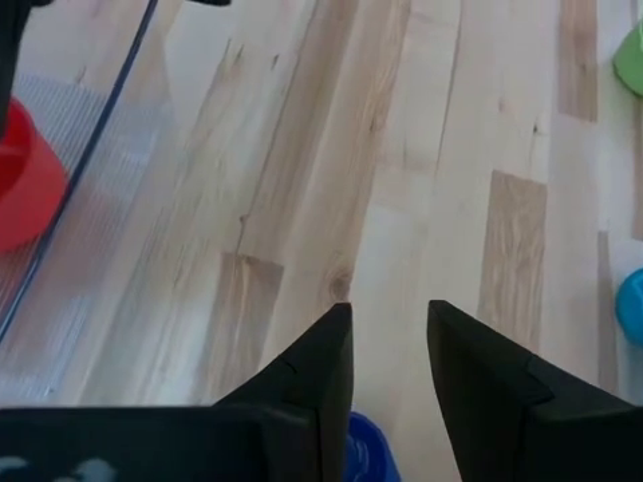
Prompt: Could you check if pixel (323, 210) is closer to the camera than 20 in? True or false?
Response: True

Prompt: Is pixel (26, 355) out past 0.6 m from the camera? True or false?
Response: False

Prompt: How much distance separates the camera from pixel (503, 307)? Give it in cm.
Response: About 29.1 cm

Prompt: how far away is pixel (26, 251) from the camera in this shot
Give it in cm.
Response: About 26.8 cm

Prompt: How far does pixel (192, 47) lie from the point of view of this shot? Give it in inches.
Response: About 13.1 in

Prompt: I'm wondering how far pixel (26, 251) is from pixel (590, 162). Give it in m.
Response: About 0.409 m

